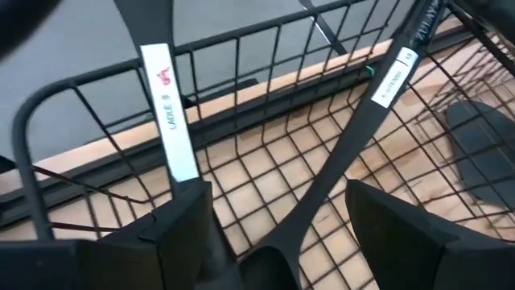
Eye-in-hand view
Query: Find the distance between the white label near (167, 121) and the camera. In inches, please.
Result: 5.1 inches.
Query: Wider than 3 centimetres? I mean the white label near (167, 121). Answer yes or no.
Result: No.
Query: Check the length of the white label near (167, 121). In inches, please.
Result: 2.7 inches.
